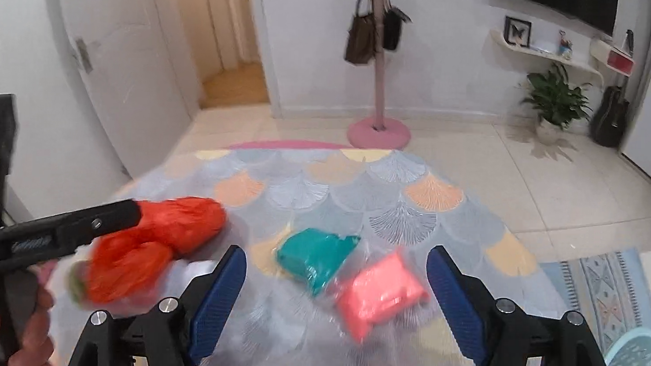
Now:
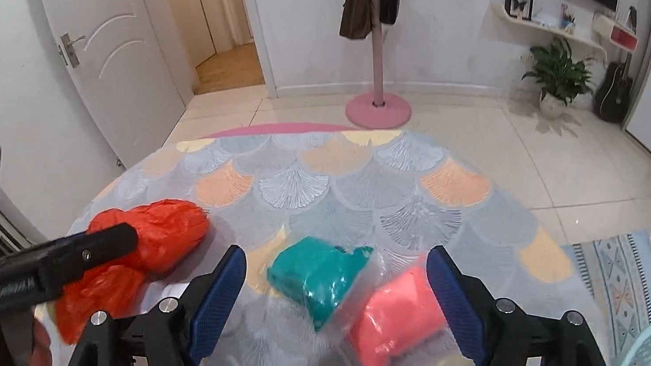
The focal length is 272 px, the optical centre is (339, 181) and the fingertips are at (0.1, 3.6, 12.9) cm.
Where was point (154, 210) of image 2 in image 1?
[183, 201]
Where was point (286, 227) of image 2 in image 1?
[292, 224]
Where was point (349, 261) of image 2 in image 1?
[342, 244]
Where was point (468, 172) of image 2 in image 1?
[445, 184]
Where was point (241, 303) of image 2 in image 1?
[250, 283]
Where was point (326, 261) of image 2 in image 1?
[324, 243]
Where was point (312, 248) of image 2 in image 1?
[313, 235]
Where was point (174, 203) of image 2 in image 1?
[201, 198]
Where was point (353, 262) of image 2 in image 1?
[345, 245]
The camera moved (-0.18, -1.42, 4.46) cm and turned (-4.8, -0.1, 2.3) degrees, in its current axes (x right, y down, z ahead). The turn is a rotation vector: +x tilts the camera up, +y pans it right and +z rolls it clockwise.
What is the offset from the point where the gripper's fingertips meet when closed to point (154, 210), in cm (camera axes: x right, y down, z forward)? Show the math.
In image 1: (183, 201)
Lens distortion: too large to triangulate
Depth by eye ≈ 15.4 cm
Right of the camera ≈ -12.7 cm
Down from the camera ≈ 1.9 cm
From the fingertips = (right, down, depth) − fingertips = (-12.7, 1.9, 15.4) − (0.1, 3.6, 12.9) = (-12.8, -1.7, 2.5) cm
Between the fingers? no
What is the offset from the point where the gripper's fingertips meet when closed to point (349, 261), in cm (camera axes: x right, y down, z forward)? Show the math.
In image 1: (342, 244)
Lens distortion: small
Corrected for the turn = (342, 244) rotated by (4.8, 0.1, -2.3) degrees = (344, 220)
Parallax in y = 220 − 261 = -41 px
Pixels from centre = 220 − 181 = 39 px
Depth = (focal length × move down − pixels from centre × move ahead) ÷ parallax = (272 × (-1.42) − 39 × 4.46) ÷ (-41) = (-386.24 − 173.94) ÷ (-41) = -560.18 ÷ (-41) = 13.7 cm
Right of the camera ≈ 0.5 cm
Down from the camera ≈ 4.2 cm
From the fingertips = (right, down, depth) − fingertips = (0.5, 4.2, 13.7) − (0.1, 3.6, 12.9) = (0.4, 0.6, 0.8) cm
Between the fingers? maybe
